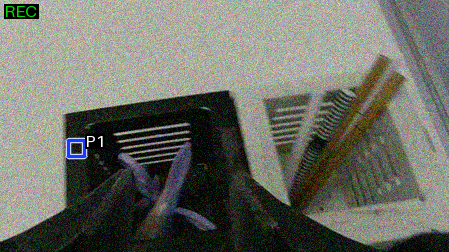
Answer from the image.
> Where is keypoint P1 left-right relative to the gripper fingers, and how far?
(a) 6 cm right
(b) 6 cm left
(b) 6 cm left
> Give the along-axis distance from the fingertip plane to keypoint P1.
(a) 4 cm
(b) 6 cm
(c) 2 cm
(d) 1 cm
(b) 6 cm
